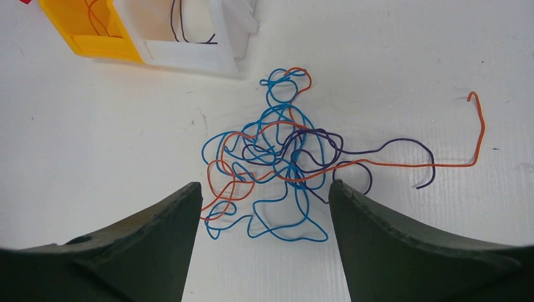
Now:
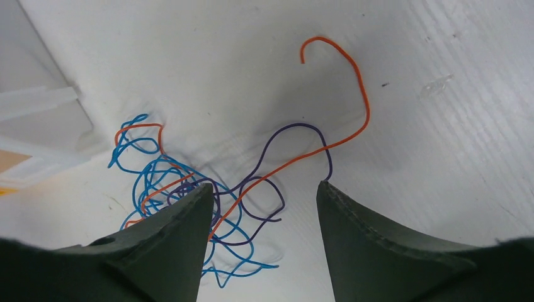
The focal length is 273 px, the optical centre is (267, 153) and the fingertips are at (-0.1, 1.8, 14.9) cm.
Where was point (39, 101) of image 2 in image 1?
[244, 15]
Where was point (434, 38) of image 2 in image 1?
out of view
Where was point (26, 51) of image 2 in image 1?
out of view
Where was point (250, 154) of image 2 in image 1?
[363, 144]
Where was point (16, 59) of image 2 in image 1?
out of view
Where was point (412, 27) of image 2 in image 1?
out of view
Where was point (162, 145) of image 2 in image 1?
[293, 101]
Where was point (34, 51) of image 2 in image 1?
out of view
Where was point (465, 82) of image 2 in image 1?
out of view
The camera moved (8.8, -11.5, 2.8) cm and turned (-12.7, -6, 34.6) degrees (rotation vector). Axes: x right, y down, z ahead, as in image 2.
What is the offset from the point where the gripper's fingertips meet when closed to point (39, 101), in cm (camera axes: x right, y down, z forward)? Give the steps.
In image 1: (244, 15)
Lens distortion: small
Corrected for the turn = (244, 15) rotated by (12.7, 6, -34.6) degrees = (168, -28)
Shift in x = 168 - 39 = 129 px
Pixels from centre = 168 - 267 = -99 px
Depth = (focal length * move right - pixels from centre * move ahead) / shift = (273 * 8.8 - (-99) * 2.8) / 129 = (2402.4 - (-277.2)) / 129 = 2679.6 / 129 = 20.8 cm
Right of the camera ≈ -17.6 cm
Down from the camera ≈ -4.0 cm
From the fingertips = (right, down, depth) - fingertips = (-17.6, -4.0, 20.8) - (-0.1, 1.8, 14.9) = (-17.5, -5.8, 5.9) cm
Between the fingers? no
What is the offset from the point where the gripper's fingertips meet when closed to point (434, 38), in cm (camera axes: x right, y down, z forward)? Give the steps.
In image 1: out of view, so can't triangulate
Estimated depth ≈ 13.3 cm
Right of the camera = (x - centre x) * depth / focal length = (434 - 267) * 13.3 / 273 = 8.1 cm
Down from the camera = (y - centre y) * depth / focal length = (38 - 153) * 13.3 / 273 = -5.6 cm
From the fingertips = (right, down, depth) - fingertips = (8.1, -5.6, 13.3) - (-0.1, 1.8, 14.9) = (8.2, -7.4, -1.6) cm
Between the fingers? no
